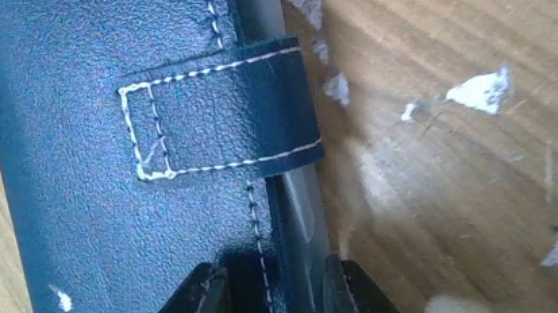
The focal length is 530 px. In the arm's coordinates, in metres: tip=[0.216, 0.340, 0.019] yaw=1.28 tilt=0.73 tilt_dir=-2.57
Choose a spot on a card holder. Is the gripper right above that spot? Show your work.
Card holder: at (99, 54)
Spot straight below the gripper: (279, 291)
Gap right in the image ≈ -0.029 m
Gap up in the image ≈ 0.044 m
Image right, in the arm's axes = (cos(yaw), sin(yaw)) = (cos(1.28), sin(1.28)) = (0.287, 0.958)
Image up, in the arm's axes = (-sin(yaw), cos(yaw)) = (-0.958, 0.287)
Move = gap right * image right + gap up * image up = -0.029 * (0.287, 0.958) + 0.044 * (-0.958, 0.287) = (-0.050, -0.015) m
Goal = tip + move = (0.216, 0.340) + (-0.050, -0.015) = (0.166, 0.325) m
Length of the move = sqrt((-0.050)^2 + (-0.015)^2) = 0.052 m
Lined up (within 0.02 m)? 0.052 >= 0.02, so no
